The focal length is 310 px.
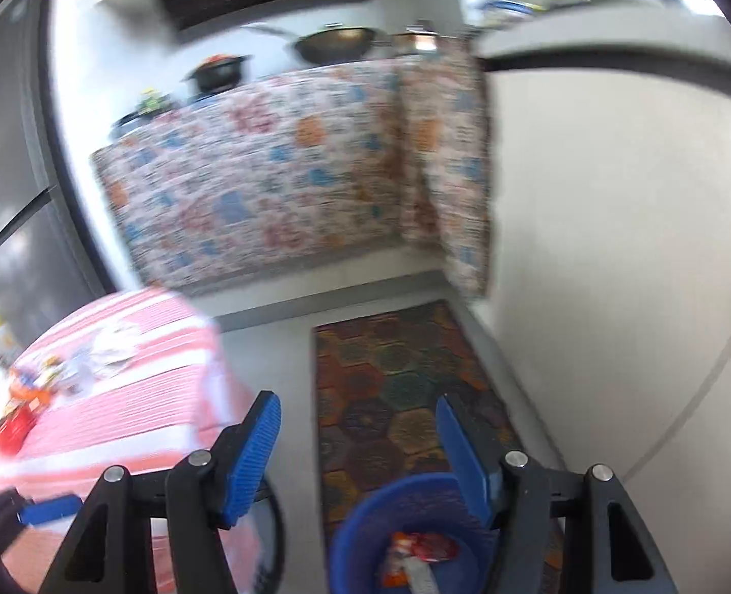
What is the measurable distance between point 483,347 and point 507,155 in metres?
0.55

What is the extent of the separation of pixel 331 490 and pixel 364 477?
3.06 inches

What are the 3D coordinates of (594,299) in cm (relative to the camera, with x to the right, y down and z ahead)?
(32.4, 0.0, 36.0)

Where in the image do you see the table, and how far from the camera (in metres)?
(123, 399), 0.263 metres

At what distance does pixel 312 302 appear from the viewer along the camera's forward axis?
3.482 ft

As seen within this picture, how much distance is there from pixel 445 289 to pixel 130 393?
100.7cm

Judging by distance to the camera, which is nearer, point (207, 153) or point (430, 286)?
point (207, 153)

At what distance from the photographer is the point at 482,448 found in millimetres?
80

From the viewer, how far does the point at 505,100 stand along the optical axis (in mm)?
438

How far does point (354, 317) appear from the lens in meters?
1.06

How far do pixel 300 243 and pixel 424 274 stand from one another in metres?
0.43

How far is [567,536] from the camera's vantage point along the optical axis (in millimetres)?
53

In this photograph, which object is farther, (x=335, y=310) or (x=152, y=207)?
(x=335, y=310)

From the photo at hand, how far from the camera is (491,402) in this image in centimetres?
69.8

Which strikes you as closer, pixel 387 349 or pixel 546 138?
pixel 546 138

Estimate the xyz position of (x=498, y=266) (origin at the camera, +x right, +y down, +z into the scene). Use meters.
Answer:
(0.293, -0.069, 0.647)

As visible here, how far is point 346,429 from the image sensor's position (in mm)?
701

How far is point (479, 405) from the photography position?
27.44 inches
